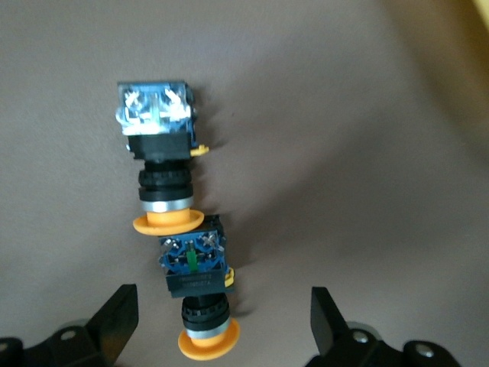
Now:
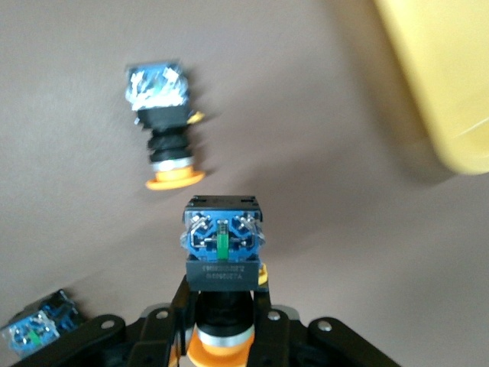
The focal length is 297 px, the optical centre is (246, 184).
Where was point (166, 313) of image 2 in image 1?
on the gripper
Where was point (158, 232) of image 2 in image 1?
hidden
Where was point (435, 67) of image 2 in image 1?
out of view
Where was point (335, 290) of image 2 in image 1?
[393, 311]
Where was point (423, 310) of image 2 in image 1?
out of view
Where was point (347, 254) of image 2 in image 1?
[405, 268]
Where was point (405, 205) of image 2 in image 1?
[474, 201]
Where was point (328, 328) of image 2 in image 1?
on the gripper
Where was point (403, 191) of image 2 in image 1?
[471, 184]
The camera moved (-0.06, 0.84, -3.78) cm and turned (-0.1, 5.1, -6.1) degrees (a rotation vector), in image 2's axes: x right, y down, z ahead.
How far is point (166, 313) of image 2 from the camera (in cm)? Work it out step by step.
Match in image 1: it moves with the camera, so can't triangulate
Depth ~ 11.8 cm
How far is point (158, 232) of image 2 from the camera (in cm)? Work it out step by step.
Match in image 1: hidden, so can't triangulate
Depth ~ 22.5 cm
